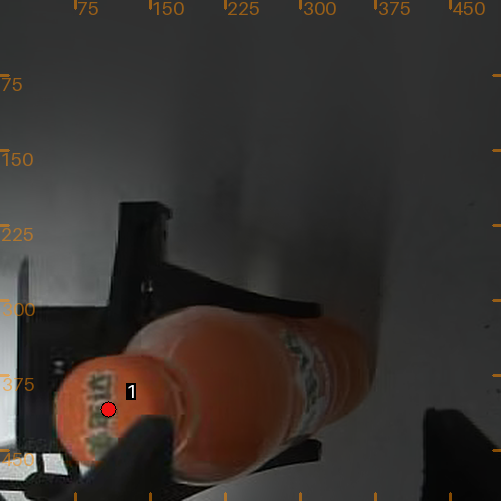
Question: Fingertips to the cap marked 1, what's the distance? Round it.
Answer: I estimate 3 inches.

